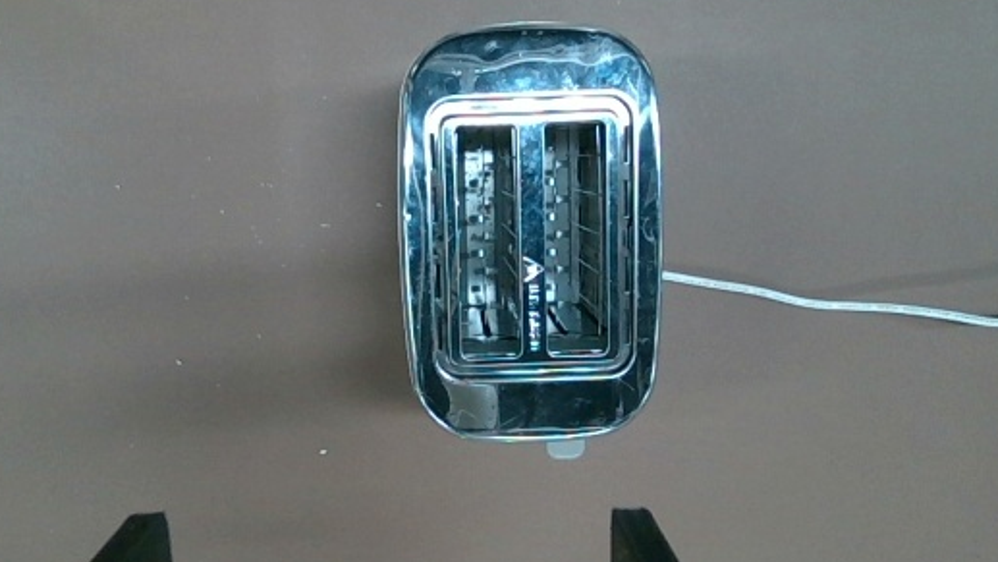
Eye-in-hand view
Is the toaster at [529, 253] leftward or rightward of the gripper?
Right.
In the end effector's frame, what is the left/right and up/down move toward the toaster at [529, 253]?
Right by 6.6 centimeters and up by 2.6 centimeters.
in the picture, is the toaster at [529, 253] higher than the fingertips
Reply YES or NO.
YES.
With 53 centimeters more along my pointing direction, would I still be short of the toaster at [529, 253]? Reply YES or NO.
NO.
